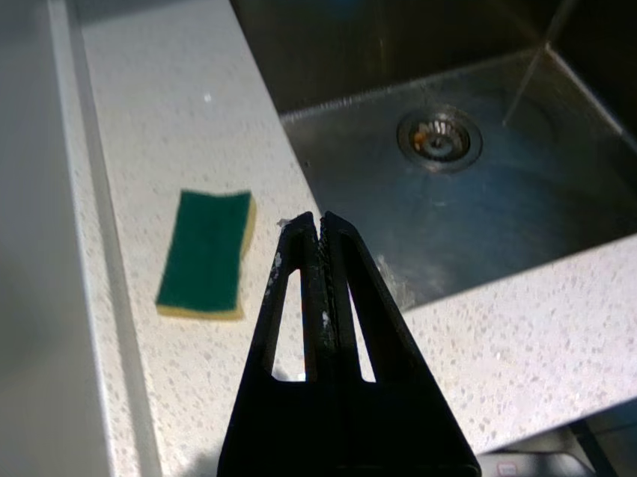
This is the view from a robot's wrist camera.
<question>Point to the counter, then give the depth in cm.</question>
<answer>(545, 329), 33.8 cm</answer>
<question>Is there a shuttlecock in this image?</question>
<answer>No.</answer>
